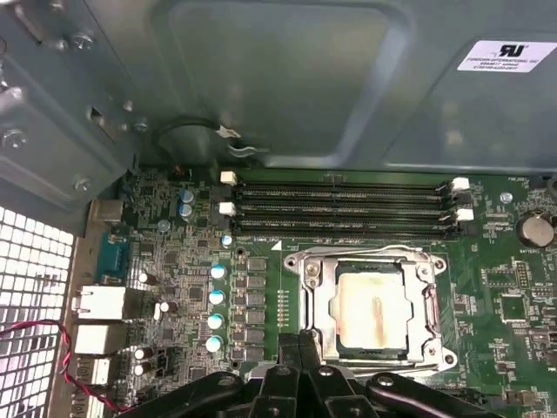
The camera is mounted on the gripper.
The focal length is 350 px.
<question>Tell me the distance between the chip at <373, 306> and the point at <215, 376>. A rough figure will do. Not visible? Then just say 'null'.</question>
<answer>5 inches</answer>
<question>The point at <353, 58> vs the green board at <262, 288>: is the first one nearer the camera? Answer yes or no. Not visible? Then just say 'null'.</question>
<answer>yes</answer>
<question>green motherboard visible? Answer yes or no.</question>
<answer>yes</answer>
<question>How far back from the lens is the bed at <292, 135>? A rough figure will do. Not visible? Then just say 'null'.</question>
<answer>null</answer>
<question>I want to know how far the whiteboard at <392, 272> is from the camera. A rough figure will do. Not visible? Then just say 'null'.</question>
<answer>null</answer>
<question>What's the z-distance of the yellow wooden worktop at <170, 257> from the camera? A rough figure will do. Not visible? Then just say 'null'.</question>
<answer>null</answer>
